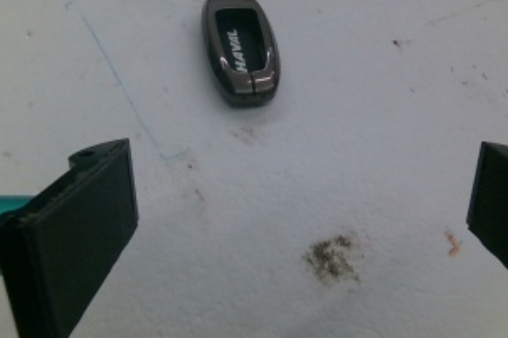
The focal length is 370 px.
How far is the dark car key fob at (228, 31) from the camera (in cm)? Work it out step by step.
Real size ≈ 3.9 cm
Endpoints: (204, 38), (268, 22)
Size in pixels = √((268 − 204)² + (38 − 22)²) = 66 px
Distance = focal length × real size ÷ size in pixels = 370 × 3.9 ÷ 66 = 21.9 cm
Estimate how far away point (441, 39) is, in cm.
25.1
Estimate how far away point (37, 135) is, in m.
0.175
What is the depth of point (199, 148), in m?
0.179
